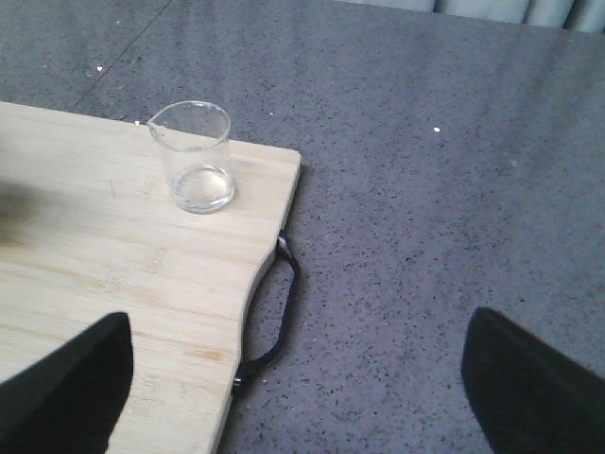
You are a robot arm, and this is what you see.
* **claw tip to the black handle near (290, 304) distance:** 16.4 cm
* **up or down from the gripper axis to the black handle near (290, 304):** down
